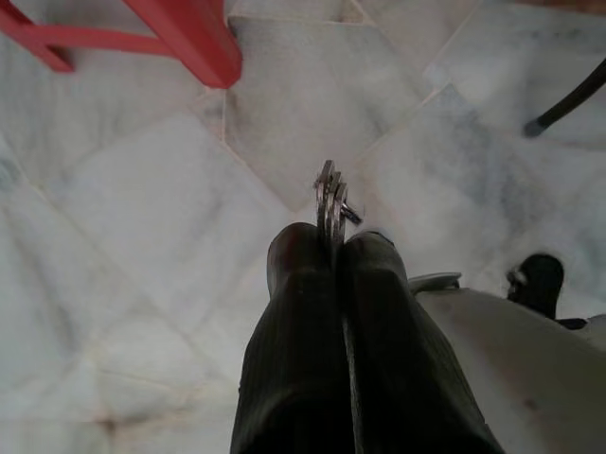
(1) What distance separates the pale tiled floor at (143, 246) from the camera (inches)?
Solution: 26.5 in.
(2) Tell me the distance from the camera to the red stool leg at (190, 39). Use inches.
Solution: 19.1 in.
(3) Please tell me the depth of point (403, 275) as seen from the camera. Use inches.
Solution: 3.1 in.
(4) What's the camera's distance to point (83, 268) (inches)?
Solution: 26.9 in.
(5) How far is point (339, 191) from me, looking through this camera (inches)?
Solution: 3.4 in.
